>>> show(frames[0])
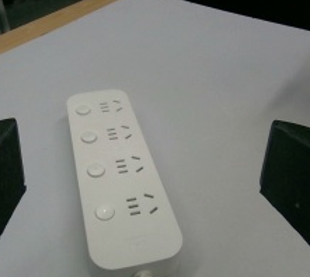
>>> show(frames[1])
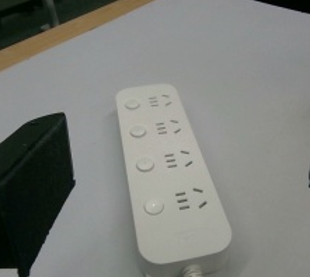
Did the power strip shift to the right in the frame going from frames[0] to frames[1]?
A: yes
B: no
A
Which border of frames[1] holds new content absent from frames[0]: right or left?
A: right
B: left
B
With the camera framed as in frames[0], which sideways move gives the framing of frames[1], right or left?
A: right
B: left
B
